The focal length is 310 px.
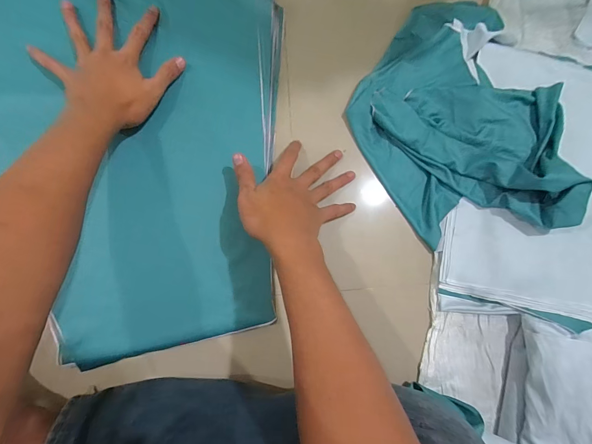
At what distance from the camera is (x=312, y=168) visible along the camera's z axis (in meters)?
0.446

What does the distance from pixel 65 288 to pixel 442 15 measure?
0.678 m

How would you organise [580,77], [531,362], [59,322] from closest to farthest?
1. [59,322]
2. [531,362]
3. [580,77]

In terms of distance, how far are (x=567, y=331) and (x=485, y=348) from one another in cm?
11.0

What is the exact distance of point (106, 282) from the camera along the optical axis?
0.409m

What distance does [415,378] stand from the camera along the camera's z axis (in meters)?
0.444

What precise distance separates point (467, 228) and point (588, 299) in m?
0.198

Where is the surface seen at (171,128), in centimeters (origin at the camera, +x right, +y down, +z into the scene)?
(-17.1, -12.8, 43.7)

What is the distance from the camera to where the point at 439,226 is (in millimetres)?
474

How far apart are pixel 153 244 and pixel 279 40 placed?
1.156 ft

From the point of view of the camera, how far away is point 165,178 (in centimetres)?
43.1

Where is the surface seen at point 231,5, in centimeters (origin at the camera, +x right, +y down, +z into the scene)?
(-9.4, -31.4, 46.9)

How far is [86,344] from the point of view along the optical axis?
0.394m

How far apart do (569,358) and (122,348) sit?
2.000 feet

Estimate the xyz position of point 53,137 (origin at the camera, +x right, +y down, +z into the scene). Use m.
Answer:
(-0.238, -0.082, 0.310)

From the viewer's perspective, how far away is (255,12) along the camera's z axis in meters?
0.470

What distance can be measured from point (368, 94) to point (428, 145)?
12.0 cm

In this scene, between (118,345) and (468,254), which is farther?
(468,254)

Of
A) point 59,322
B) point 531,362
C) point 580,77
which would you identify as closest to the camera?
point 59,322

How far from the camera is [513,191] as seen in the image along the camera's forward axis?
0.444 meters

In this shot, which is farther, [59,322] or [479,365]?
[479,365]

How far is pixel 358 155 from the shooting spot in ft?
1.582

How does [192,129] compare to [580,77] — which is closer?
[192,129]
